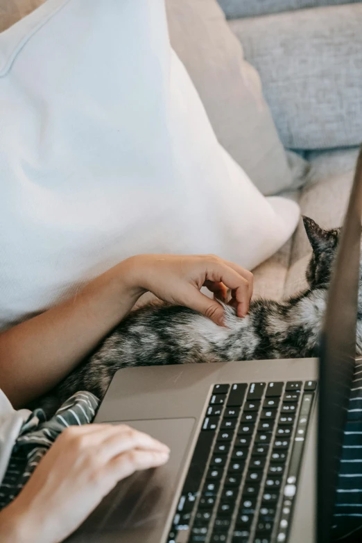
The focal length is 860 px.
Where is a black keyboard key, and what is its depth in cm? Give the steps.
Position in the image: (198, 462)
Endpoints: (188, 492), (209, 431)
Size in pixels = √((209 − 188)² + (492 − 431)²) = 65 px
Real size ≈ 7.3 cm
Depth = focal length × real size ÷ size in pixels = 860 × 7.3 ÷ 65 = 96.6 cm
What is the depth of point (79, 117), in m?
1.167
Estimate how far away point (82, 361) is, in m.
1.215
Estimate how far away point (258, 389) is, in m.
1.040
